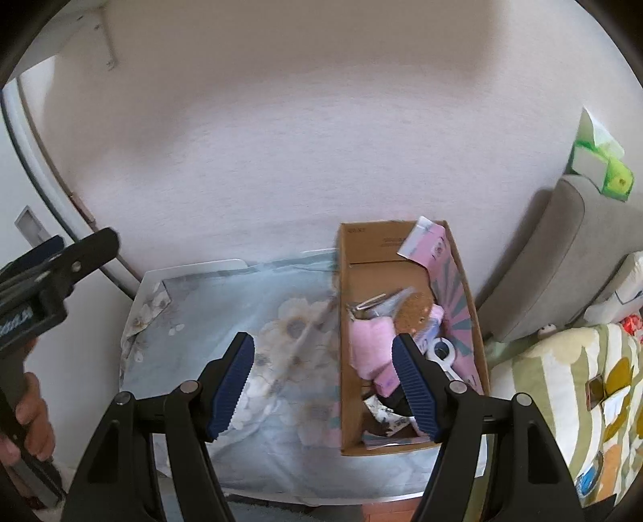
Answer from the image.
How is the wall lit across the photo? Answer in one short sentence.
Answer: The wall is lit by soft, uneven light, with a broad shadow across its upper part.
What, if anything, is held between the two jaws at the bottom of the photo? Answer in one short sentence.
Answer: The jaws are open and are not holding anything.
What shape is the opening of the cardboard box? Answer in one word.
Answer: Rectangular
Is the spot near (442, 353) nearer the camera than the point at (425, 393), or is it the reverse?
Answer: the point at (425, 393)
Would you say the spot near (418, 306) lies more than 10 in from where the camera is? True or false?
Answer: true
